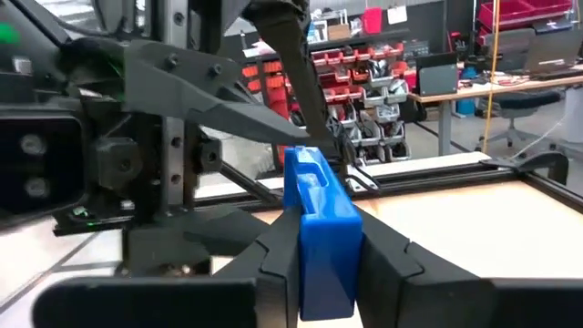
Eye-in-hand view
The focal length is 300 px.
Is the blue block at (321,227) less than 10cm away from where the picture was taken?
Yes
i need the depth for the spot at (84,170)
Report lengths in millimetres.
137
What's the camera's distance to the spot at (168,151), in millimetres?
149
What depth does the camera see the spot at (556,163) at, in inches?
22.0
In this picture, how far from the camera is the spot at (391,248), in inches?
2.7
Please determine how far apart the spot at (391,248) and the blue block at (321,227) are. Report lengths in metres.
0.017
